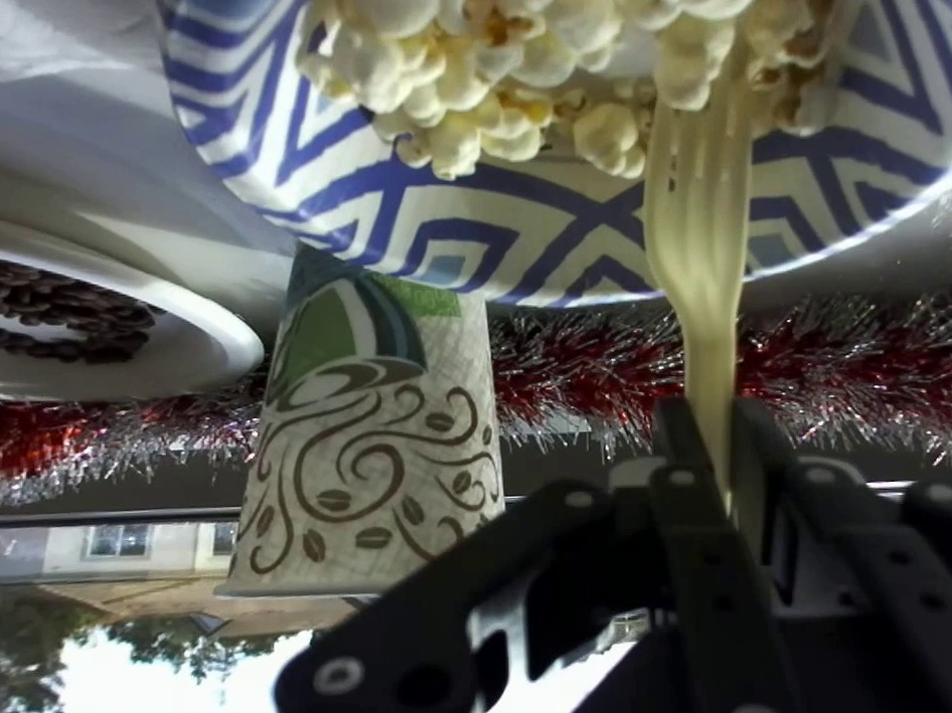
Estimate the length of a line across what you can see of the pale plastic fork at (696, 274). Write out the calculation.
Physical size ≈ 2.0 cm
Endpoints: (651, 272), (742, 276)
Size in pixels = √((742 − 651)² + (276 − 272)²) = 91 px
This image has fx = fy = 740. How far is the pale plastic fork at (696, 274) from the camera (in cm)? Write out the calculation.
Distance from the camera = focal length × physical size / size in pixels = 740 × 2.0 / 91 = 16.3 cm
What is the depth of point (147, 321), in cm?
30.8
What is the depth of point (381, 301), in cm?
21.3
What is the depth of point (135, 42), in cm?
15.9
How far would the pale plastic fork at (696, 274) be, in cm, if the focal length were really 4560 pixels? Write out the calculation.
Distance from the camera = focal length × physical size / size in pixels = 4560 × 2.0 / 91 = 100.2 cm
